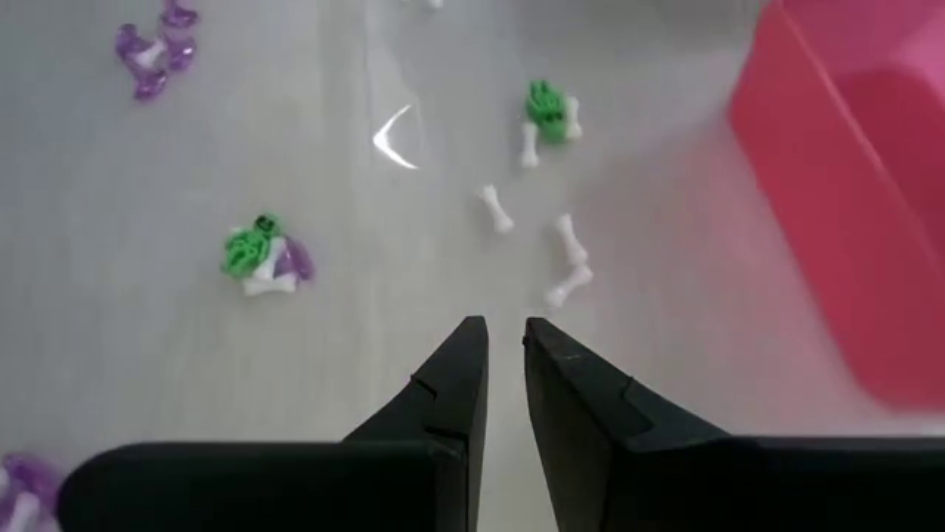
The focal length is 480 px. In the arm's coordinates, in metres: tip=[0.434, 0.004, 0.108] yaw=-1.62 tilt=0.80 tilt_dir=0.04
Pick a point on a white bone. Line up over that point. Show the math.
White bone: at (582, 275)
Where the gripper would land: (518, 409)
Offset right in the image: about 0.031 m
Offset up in the image: about 0.059 m
Image right, in the arm's axes = (cos(yaw), sin(yaw)) = (cos(-1.62), sin(-1.62)) = (-0.049, -0.999)
Image up, in the arm's axes = (-sin(yaw), cos(yaw)) = (0.999, -0.049)
Move = offset right * image right + offset up * image up = 0.031 * (-0.049, -0.999) + 0.059 * (0.999, -0.049) = (0.057, -0.034) m
New position = tip + move = (0.434, 0.004) + (0.057, -0.034) = (0.491, -0.030) m
Distance to move = sqrt(0.057^2 + (-0.034)^2) = 0.066 m
Already lined up (within 0.02 m)? 0.066 >= 0.02, so no
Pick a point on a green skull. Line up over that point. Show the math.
Green skull: at (547, 104)
Where the gripper would land: (518, 409)
Offset right in the image: about 0.021 m
Offset up in the image: about 0.150 m
Image right, in the arm's axes = (cos(yaw), sin(yaw)) = (cos(-1.62), sin(-1.62)) = (-0.049, -0.999)
Image up, in the arm's axes = (-sin(yaw), cos(yaw)) = (0.999, -0.049)
Move = offset right * image right + offset up * image up = 0.021 * (-0.049, -0.999) + 0.150 * (0.999, -0.049) = (0.149, -0.028) m
New position = tip + move = (0.434, 0.004) + (0.149, -0.028) = (0.583, -0.024) m
Distance to move = sqrt(0.149^2 + (-0.028)^2) = 0.152 m
Already lined up (within 0.02 m)? 0.152 >= 0.02, so no
